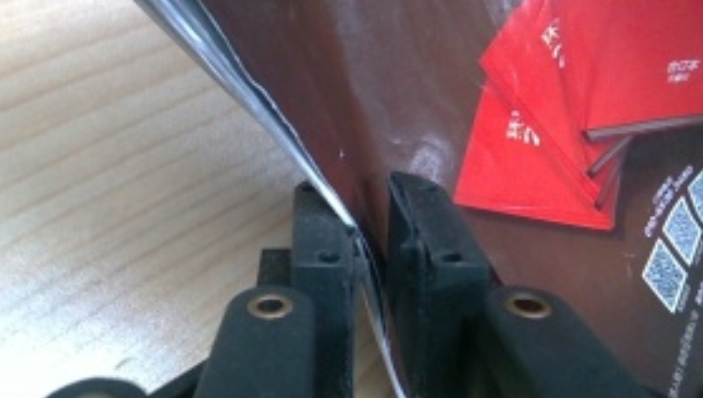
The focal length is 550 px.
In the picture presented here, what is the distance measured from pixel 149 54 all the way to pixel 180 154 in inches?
1.41

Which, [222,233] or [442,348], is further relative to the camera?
[222,233]

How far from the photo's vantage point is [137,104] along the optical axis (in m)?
0.15

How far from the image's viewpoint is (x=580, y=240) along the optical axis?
0.18 meters

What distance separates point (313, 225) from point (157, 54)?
10.0 cm

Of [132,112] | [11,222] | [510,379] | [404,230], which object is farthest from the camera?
[132,112]

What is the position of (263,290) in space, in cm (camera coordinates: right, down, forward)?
(-1.2, 1.3, 7.4)

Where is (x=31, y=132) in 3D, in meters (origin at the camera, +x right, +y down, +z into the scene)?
(-0.084, -0.017, 0.136)

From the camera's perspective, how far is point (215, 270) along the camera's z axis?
137 millimetres

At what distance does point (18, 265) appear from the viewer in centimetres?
12.1

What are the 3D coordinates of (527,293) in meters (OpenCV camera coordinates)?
(0.024, 0.013, 0.077)

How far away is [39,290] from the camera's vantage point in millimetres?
120

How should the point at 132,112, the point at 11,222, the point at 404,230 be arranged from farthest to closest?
the point at 132,112 > the point at 11,222 > the point at 404,230

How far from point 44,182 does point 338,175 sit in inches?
3.12

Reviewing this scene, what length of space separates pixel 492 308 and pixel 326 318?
0.90 inches

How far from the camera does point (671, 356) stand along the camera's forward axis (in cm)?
17.7

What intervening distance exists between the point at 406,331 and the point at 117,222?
8.4 cm

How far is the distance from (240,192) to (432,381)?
0.09 m

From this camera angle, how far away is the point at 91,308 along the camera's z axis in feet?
0.40

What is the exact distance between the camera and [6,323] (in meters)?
0.12

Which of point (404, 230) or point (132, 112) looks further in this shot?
point (132, 112)

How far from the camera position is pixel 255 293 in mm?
73

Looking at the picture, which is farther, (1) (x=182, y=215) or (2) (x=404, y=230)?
(1) (x=182, y=215)
